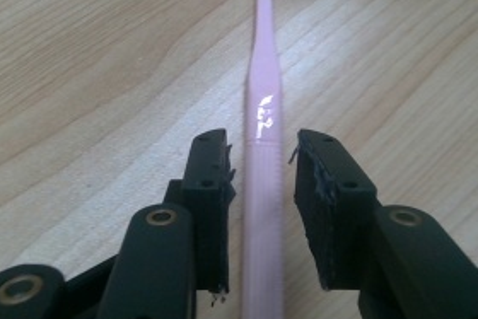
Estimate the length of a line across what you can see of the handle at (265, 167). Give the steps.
Actual size ≈ 1.3 cm
Edges: (244, 167), (280, 167)
Apparent size = 280 − 244 = 36 px
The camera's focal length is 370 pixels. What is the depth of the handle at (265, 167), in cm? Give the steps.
Depth = focal length × actual size / apparent size = 370 × 1.3 / 36 = 13.4 cm
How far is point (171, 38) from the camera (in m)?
0.14
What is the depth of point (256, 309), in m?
0.12
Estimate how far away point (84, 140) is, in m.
0.13
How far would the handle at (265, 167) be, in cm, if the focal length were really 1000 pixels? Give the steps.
Depth = focal length × actual size / apparent size = 1000 × 1.3 / 36 = 36.1 cm
